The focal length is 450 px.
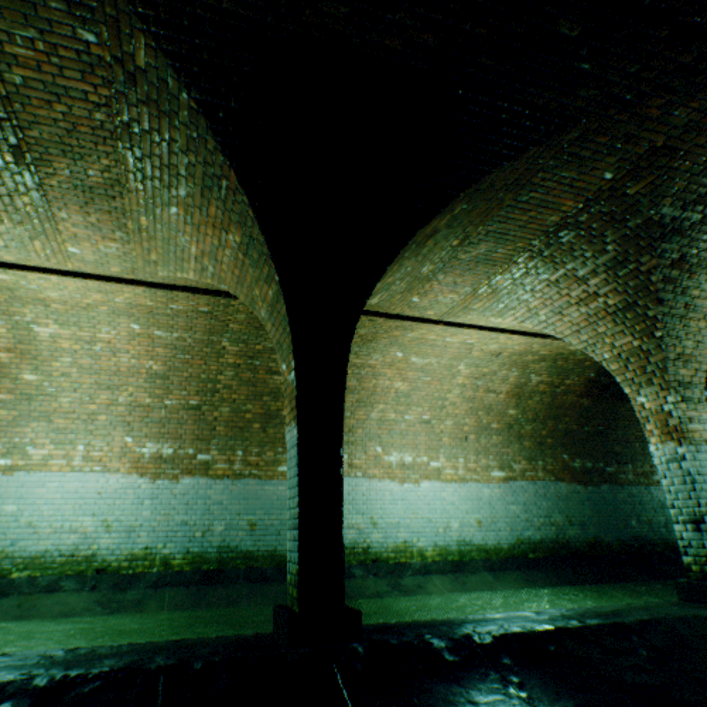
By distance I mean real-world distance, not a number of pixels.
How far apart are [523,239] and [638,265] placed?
4.52 ft

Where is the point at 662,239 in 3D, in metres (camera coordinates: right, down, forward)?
(3.58, -1.32, 5.58)

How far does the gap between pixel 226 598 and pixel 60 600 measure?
254cm

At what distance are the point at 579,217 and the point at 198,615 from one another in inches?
300

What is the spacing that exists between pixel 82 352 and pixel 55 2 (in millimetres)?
5783

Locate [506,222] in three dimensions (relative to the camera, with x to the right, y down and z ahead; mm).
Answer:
(1856, -1593, 5728)

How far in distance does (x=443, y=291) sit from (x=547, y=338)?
2.99 meters

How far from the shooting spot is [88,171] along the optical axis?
14.9ft

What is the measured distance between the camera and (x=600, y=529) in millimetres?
11214

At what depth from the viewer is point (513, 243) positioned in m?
6.16

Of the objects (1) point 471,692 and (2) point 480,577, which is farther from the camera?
(2) point 480,577

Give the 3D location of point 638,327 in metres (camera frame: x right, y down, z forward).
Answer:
(3.76, -0.34, 6.30)

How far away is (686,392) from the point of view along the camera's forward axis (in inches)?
244

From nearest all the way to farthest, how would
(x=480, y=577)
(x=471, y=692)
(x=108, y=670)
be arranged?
(x=108, y=670) → (x=471, y=692) → (x=480, y=577)

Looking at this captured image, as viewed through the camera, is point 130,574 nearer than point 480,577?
Yes

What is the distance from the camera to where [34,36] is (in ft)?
10.8

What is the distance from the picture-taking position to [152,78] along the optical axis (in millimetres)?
3571

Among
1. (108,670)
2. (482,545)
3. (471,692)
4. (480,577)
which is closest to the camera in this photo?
(108,670)

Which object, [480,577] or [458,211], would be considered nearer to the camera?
[458,211]

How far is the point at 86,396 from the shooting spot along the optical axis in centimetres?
783

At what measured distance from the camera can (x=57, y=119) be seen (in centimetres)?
395

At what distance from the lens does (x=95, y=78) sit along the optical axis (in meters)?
3.63

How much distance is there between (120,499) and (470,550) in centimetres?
713
